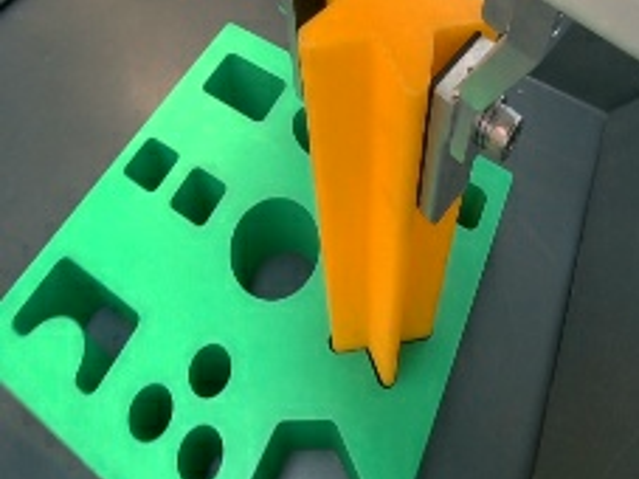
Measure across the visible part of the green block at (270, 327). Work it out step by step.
Physical span ≈ 22.4 cm
Edge pixels: (72, 220), (431, 415)
Span in the image = √((431 - 72)² + (415 - 220)²) = 409 px
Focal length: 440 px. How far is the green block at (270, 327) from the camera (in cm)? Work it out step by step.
Distance from the camera = focal length · physical span / span in the image = 440 · 22.4 / 409 = 24.1 cm
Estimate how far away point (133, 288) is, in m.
0.245
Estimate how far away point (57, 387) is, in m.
0.221
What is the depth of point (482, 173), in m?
0.284
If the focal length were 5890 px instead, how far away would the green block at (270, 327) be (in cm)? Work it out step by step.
Distance from the camera = focal length · physical span / span in the image = 5890 · 22.4 / 409 = 322.6 cm
